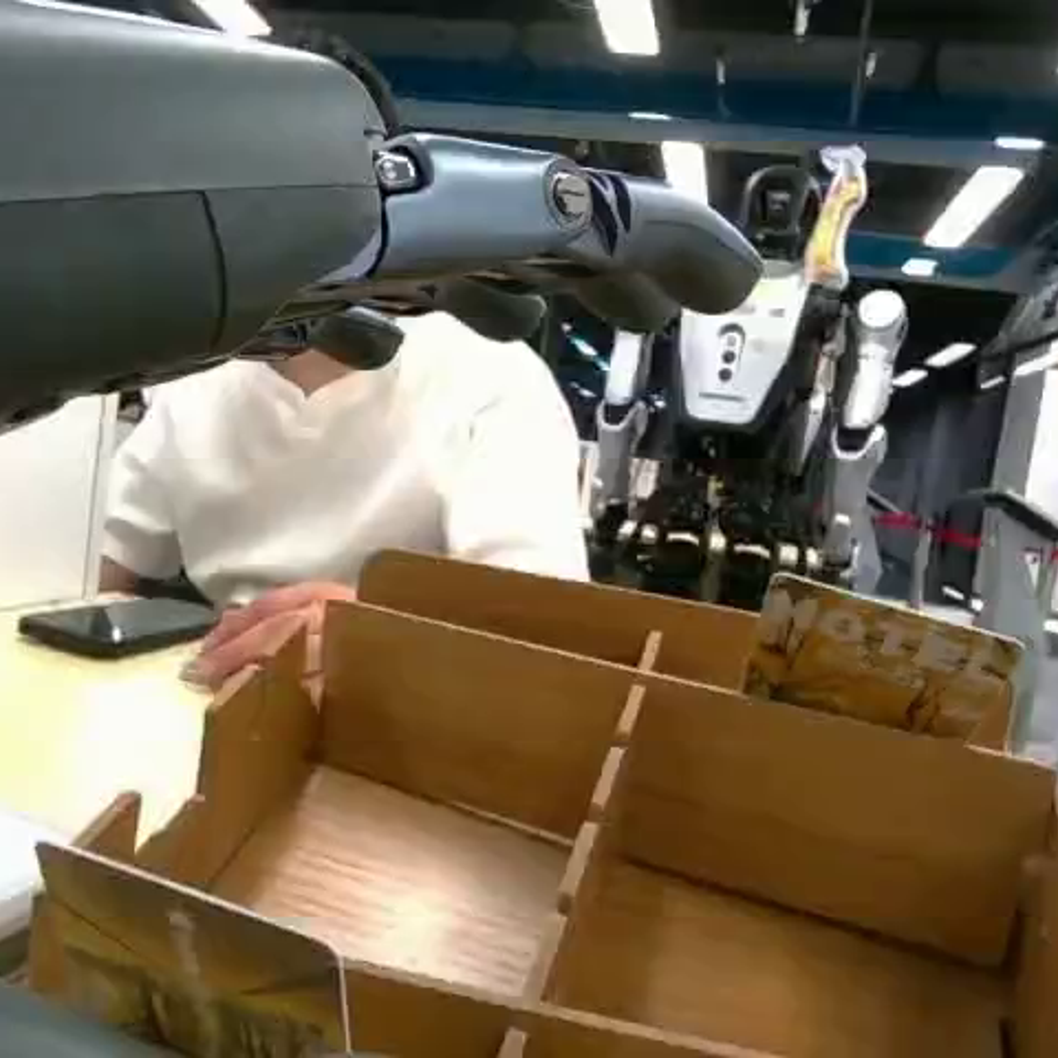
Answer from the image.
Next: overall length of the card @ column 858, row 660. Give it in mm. It measures roughly 55 mm.
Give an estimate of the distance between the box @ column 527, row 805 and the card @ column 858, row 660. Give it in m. Roughly 0.098 m.
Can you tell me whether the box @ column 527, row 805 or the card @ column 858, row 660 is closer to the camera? Going with the card.
